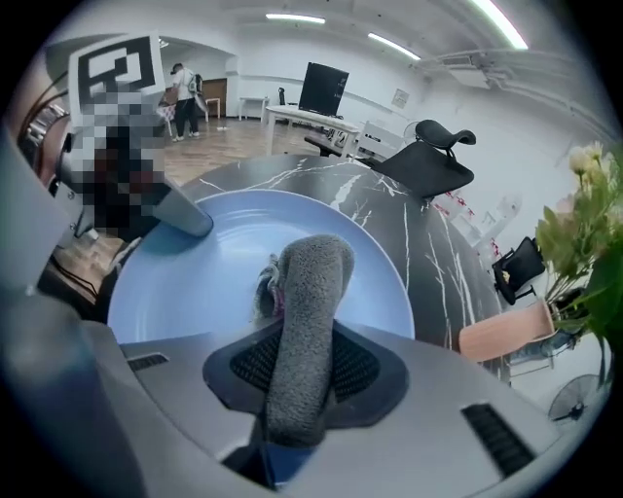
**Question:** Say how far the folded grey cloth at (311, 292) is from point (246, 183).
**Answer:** About 8.6 inches

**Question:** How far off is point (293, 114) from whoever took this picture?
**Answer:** About 38.7 inches

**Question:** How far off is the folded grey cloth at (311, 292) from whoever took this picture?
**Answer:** About 3.6 inches

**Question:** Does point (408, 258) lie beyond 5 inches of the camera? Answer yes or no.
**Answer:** Yes

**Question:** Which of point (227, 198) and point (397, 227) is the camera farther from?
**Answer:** Point (397, 227)

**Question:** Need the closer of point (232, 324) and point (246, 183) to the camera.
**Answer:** Point (232, 324)

